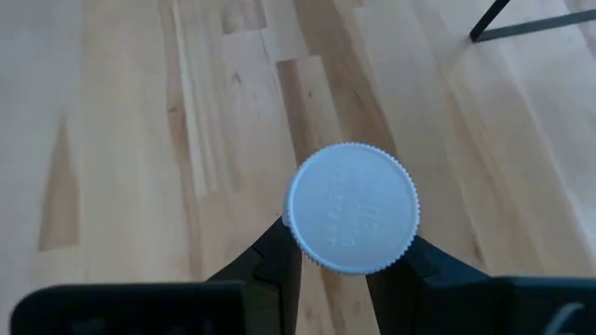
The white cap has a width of 3 centimetres.
